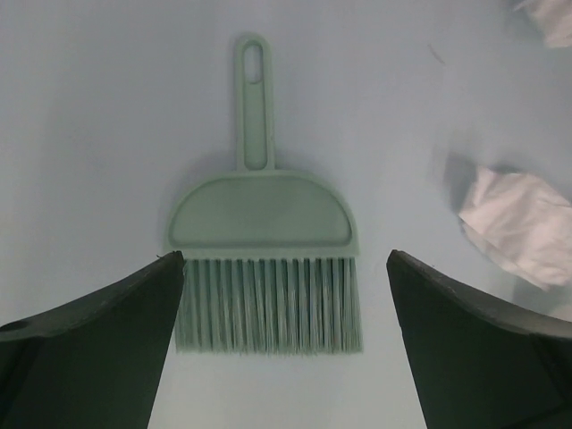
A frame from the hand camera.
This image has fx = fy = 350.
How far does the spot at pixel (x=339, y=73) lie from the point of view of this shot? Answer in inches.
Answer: approximately 7.9 in
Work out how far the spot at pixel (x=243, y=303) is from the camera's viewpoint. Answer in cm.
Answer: approximately 21.9 cm
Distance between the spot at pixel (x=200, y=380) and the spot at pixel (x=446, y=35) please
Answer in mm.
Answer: approximately 255 mm
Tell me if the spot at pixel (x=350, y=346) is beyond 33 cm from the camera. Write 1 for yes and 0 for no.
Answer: 0
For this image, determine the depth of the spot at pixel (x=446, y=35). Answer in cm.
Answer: approximately 19.4 cm
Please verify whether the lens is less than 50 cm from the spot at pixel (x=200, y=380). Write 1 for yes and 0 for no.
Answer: 1
